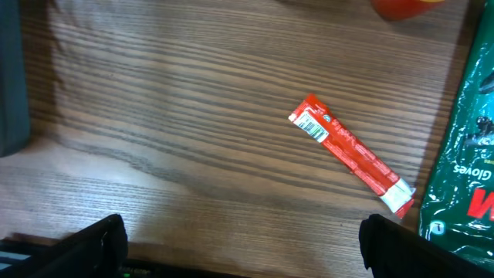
For the green pouch to be deleted by the crop, which half of the frame should be trimmed off, right or left?
Answer:
right
If someone said the camera shows the green pouch on the gripper's left, would you agree or disagree?
Answer:
disagree
If a scanner read this picture from top to bottom, which of the green pouch or the slim red stick sachet at (311, 116) would get scanned last?
Answer:
the green pouch
In image coordinates where y increases downward, which object has the bigger y value: the slim red stick sachet at (311, 116) or the green pouch?
Answer:
the green pouch
